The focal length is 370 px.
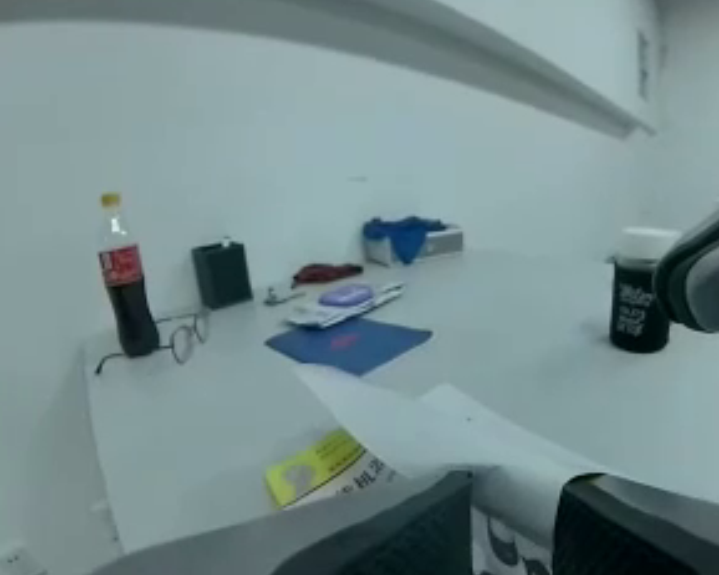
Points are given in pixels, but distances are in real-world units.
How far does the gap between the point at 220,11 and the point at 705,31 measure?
3893mm

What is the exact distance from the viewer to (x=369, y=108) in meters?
1.046

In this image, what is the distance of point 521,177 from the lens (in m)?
1.544

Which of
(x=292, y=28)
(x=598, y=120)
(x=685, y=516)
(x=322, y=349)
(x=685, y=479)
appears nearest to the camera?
(x=685, y=516)

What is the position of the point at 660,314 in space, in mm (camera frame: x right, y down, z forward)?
(360, 35, 358)

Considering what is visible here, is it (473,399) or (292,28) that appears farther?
(292,28)

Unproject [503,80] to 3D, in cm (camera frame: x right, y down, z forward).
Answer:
(54.5, -87.9, 137.9)

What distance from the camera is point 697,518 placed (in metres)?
0.051

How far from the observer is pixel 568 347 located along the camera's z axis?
434 millimetres

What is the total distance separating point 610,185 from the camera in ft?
7.664

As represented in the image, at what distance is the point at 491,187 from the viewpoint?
142.7 centimetres

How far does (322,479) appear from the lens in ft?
0.925

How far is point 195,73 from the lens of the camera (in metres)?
0.776

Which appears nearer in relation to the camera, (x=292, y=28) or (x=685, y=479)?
(x=685, y=479)

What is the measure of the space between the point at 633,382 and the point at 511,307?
0.286 meters

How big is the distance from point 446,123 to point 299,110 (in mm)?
554

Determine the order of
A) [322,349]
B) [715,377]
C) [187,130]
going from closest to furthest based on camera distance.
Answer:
[715,377]
[322,349]
[187,130]

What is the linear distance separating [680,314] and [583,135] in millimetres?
2421

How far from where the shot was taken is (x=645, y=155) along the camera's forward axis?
8.909 ft

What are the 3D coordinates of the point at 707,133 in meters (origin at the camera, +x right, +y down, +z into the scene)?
(2.971, -1.473, 2.244)

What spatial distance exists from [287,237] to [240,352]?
0.441m

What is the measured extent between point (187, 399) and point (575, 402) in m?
0.444

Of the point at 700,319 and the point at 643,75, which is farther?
the point at 643,75
